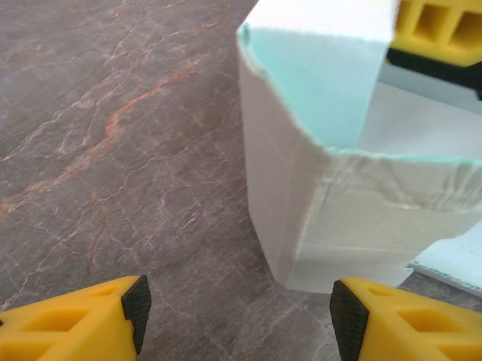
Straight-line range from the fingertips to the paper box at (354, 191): 5 centimetres.
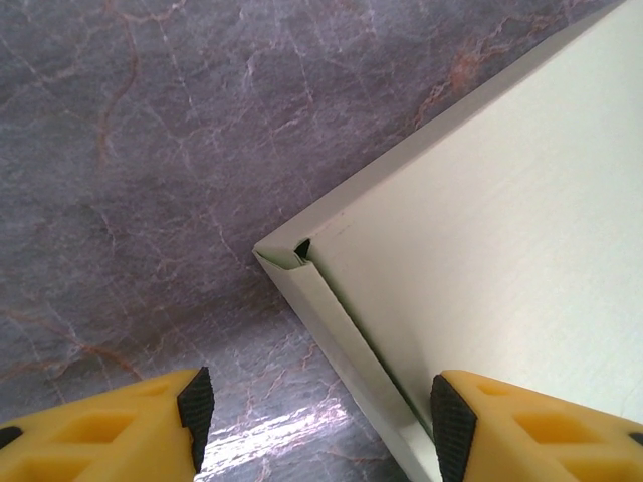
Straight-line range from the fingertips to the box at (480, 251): 5 centimetres.
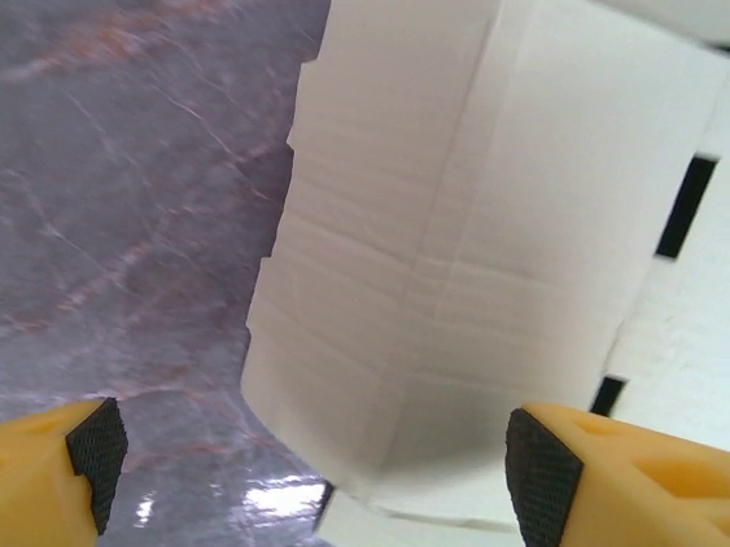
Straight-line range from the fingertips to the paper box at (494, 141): 6 centimetres.
